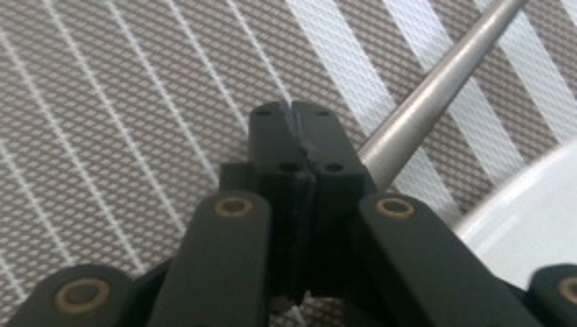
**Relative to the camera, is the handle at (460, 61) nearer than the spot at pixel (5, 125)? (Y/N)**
N

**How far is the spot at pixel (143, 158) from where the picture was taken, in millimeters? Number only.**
102

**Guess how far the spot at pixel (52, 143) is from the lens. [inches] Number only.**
3.9

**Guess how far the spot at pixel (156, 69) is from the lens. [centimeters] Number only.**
10.5

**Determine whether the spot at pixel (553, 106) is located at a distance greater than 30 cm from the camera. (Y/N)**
N

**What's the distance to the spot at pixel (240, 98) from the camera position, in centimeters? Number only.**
10.8

